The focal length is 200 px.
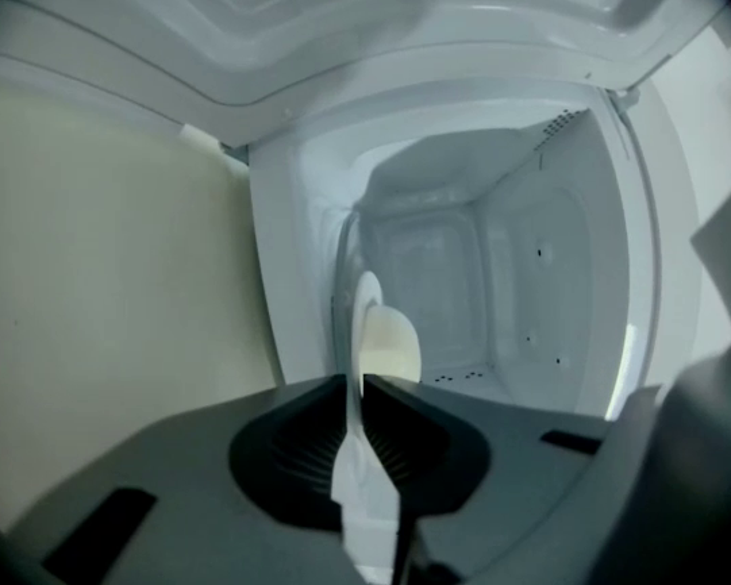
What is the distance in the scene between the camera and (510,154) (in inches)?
5.28

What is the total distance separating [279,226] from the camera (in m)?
0.100

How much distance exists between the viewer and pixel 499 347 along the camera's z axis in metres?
0.275

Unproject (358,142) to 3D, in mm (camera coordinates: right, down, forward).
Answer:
(-3, -86, 99)

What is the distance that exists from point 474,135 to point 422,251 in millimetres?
202

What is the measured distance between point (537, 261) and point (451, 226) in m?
0.151

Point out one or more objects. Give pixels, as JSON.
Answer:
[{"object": "white plate", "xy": [368, 297]}]

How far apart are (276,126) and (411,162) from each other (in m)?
0.136

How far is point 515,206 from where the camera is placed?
190 mm

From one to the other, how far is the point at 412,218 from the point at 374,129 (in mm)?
239

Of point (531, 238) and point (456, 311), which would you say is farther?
point (456, 311)

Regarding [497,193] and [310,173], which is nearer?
[310,173]

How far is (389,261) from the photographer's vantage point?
325 mm

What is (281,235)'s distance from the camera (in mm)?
101

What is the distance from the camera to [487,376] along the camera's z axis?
28.7cm

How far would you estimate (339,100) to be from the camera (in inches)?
2.68

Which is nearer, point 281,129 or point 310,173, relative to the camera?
point 281,129

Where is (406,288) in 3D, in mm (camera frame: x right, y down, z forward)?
(66, -6, 329)
